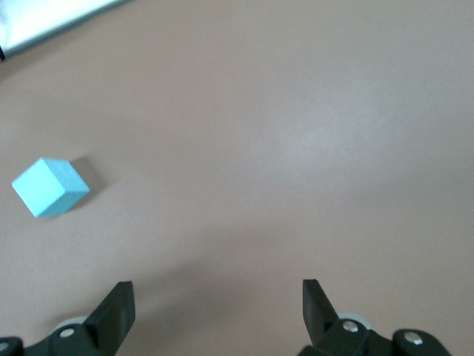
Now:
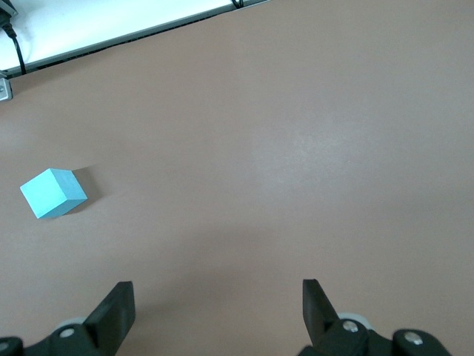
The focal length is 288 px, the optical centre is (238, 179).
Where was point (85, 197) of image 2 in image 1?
[87, 189]
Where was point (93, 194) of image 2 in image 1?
[96, 185]
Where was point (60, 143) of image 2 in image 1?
[52, 132]
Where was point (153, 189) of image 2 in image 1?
[162, 171]
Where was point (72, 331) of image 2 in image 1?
on the gripper
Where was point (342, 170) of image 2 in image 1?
[377, 123]
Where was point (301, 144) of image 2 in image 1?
[325, 100]
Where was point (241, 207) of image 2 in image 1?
[265, 179]
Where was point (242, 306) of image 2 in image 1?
[279, 292]
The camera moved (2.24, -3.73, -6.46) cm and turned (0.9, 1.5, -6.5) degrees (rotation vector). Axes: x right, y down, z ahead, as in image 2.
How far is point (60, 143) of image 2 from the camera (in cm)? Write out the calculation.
In image 1: (52, 132)
Lens distortion: small
Corrected for the turn = (52, 132) rotated by (-0.9, -1.5, 6.5) degrees = (48, 114)
Disparity in y = 114 - 143 = -29 px
Pixels from centre = 114 - 179 = -65 px
Depth = (focal length · move down - pixels from centre · move ahead) / disparity = (288 · (-3.73) - (-65) · (-6.46)) / (-29) = (-1074.24 - 419.9) / (-29) = -1494.14 / (-29) = 51.5 cm
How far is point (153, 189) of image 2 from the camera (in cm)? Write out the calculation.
In image 1: (162, 171)
Lens distortion: small
Corrected for the turn = (162, 171) rotated by (-0.9, -1.5, 6.5) degrees = (155, 166)
Disparity in y = 166 - 189 = -23 px
Pixels from centre = 166 - 179 = -13 px
Depth = (focal length · move down - pixels from centre · move ahead) / disparity = (288 · (-3.73) - (-13) · (-6.46)) / (-23) = (-1074.24 - 83.98) / (-23) = -1158.22 / (-23) = 50.4 cm
